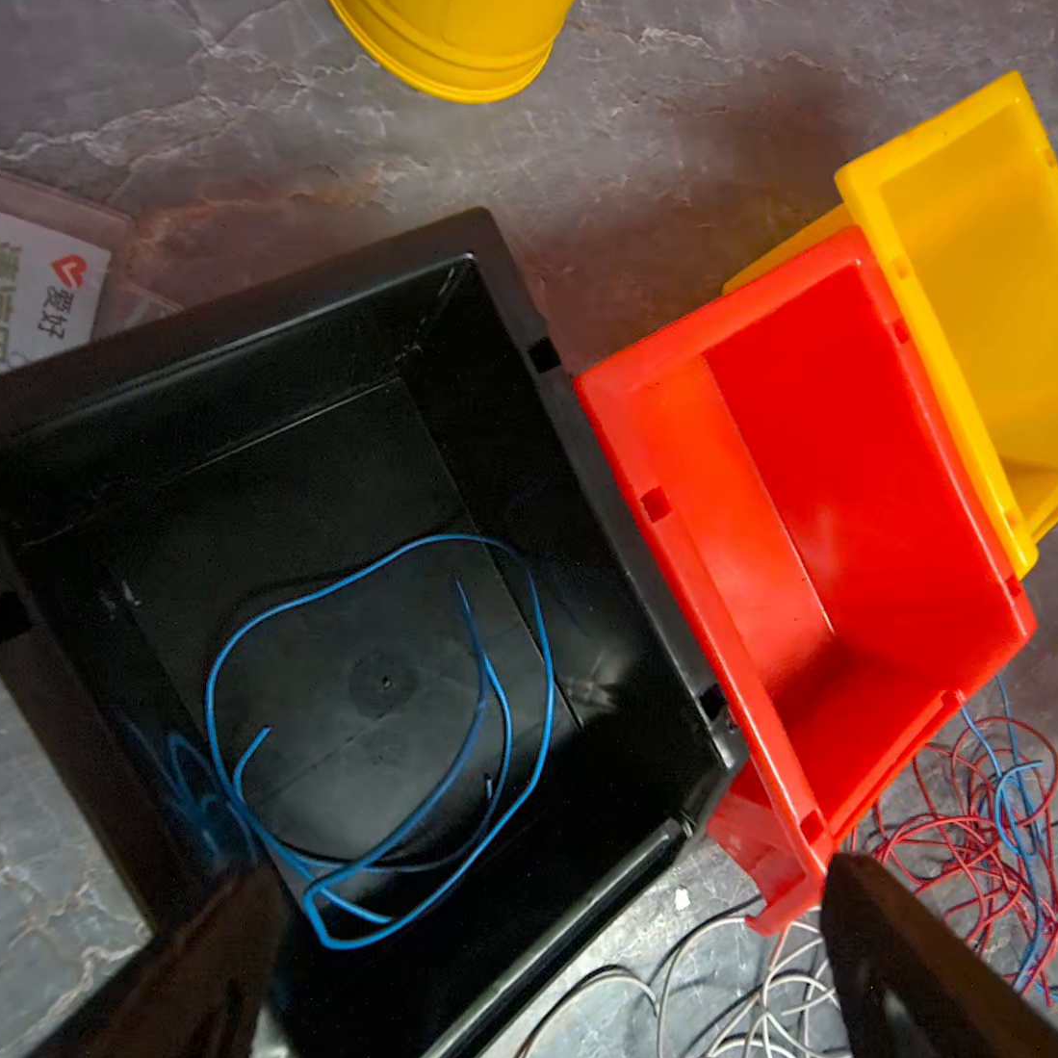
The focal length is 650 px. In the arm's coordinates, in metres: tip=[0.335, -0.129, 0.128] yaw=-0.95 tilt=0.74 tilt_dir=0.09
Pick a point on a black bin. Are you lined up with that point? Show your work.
Black bin: pixel (170, 331)
Spot straight below the gripper: (392, 756)
Error right in the image ≈ -0.057 m
Error up in the image ≈ 0.087 m
Image right, in the arm's axes = (cos(yaw), sin(yaw)) = (cos(-0.95), sin(-0.95)) = (0.582, -0.813)
Image up, in the arm's axes = (-sin(yaw), cos(yaw)) = (0.813, 0.582)
Move = error right * image right + error up * image up = -0.057 * (0.582, -0.813) + 0.087 * (0.813, 0.582) = (0.038, 0.097) m
Goal = tip + move = (0.335, -0.129) + (0.038, 0.097) = (0.373, -0.032) m
Length of the move = sqrt(0.038^2 + 0.097^2) = 0.104 m
Lined up (within 0.02 m)? 0.104 >= 0.02, so no
